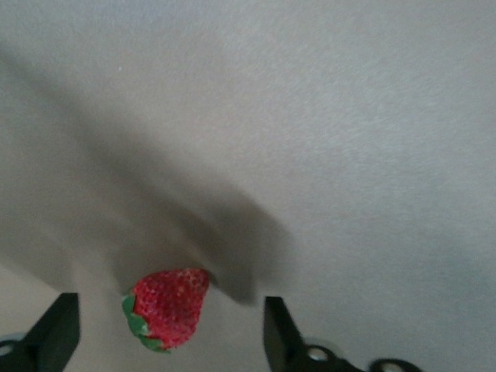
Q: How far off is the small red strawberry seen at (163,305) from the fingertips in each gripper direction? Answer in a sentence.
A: I'd say 0.1 in left, 0.6 in up and 0.8 in back.
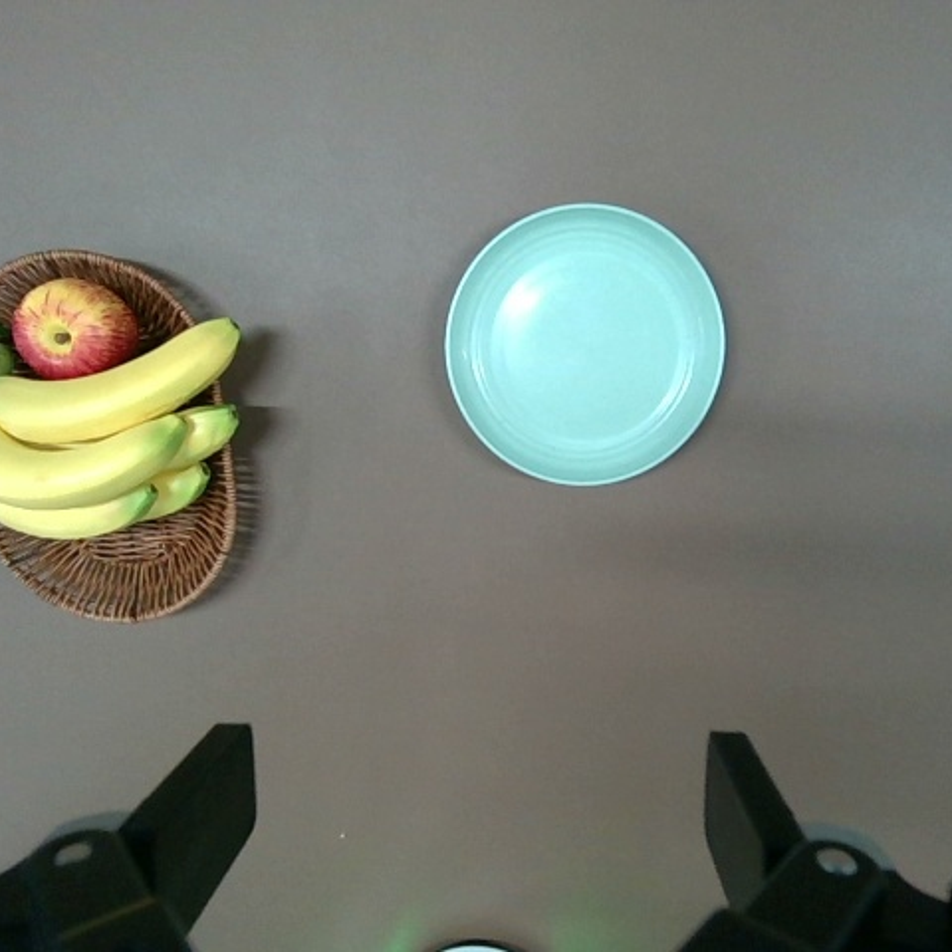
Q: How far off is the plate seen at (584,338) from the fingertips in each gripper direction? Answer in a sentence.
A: I'd say 1.9 in right, 5.3 in up and 16.3 in forward.
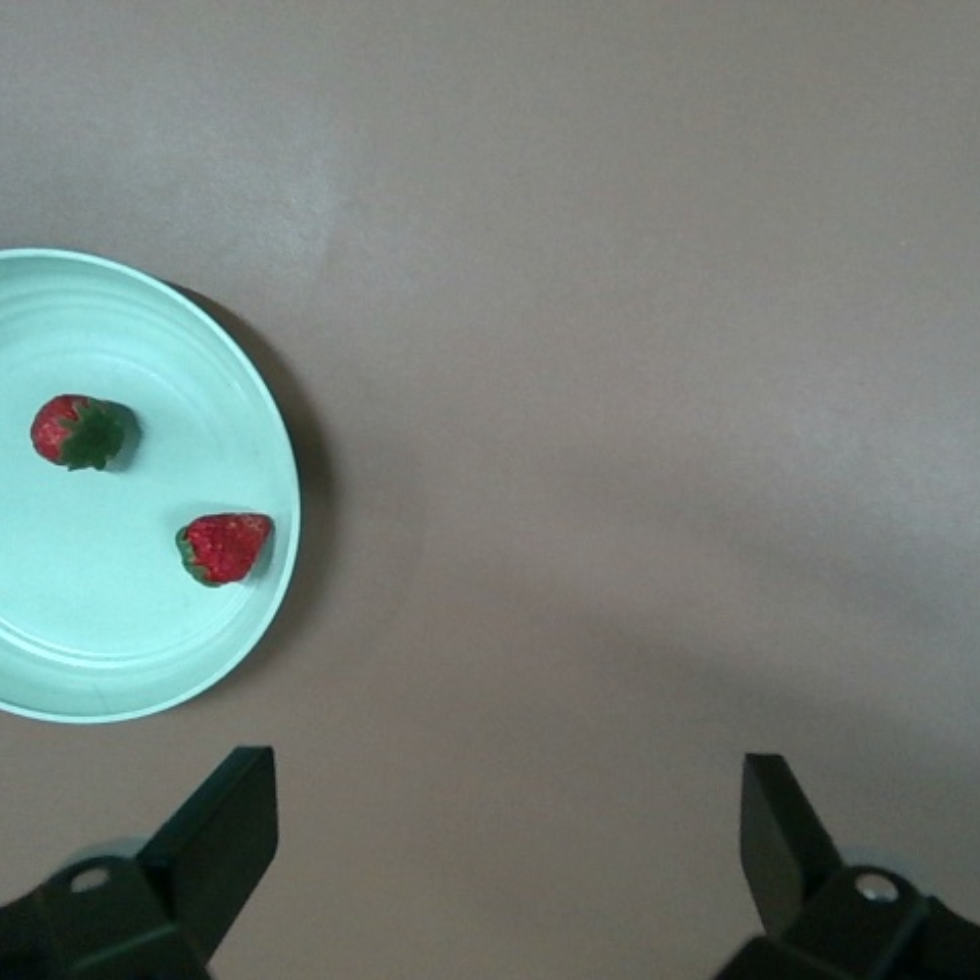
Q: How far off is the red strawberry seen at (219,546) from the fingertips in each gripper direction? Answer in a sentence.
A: I'd say 5.1 in left, 1.1 in up and 6.3 in forward.
